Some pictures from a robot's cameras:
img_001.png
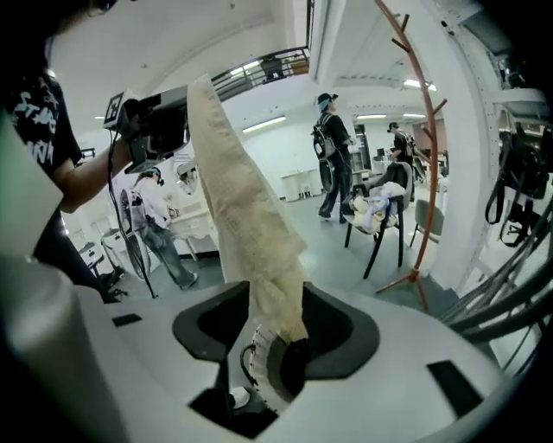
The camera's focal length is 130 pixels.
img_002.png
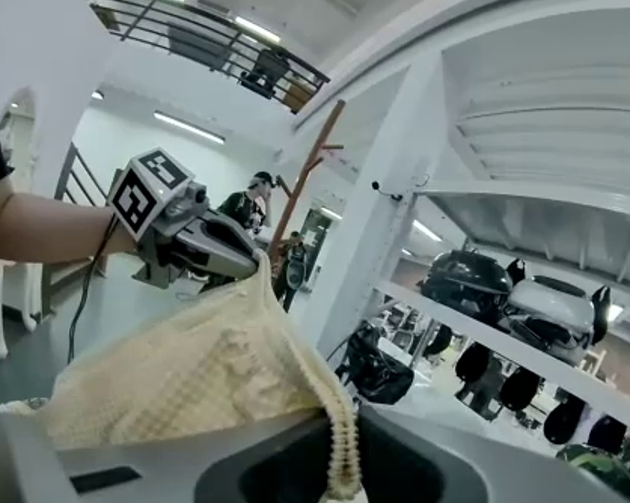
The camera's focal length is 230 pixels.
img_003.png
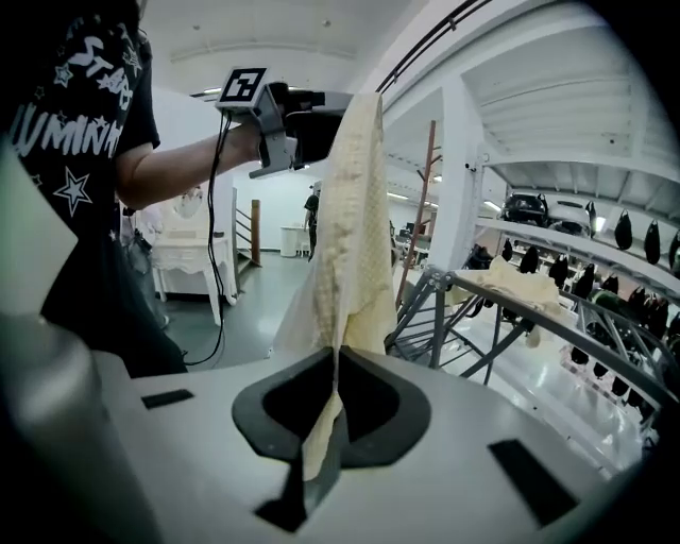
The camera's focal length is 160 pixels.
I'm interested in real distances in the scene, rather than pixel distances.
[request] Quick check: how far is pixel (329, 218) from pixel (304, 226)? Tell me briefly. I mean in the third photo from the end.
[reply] Roughly 0.45m in a straight line.
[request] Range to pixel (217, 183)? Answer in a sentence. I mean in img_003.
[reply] Pixel (217, 183) sits about 1.30m away.
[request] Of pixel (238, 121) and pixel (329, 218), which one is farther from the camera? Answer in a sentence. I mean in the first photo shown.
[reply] Pixel (238, 121) is deeper.
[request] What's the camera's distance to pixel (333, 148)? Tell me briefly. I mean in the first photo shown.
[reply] Roughly 1.44m.
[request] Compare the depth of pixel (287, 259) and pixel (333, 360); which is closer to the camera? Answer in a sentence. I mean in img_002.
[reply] Pretty sure it's pixel (333, 360).
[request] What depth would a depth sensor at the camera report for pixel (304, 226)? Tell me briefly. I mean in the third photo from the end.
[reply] Close to 2.10m.
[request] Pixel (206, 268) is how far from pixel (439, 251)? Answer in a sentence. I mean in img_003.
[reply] I get 1.90m.
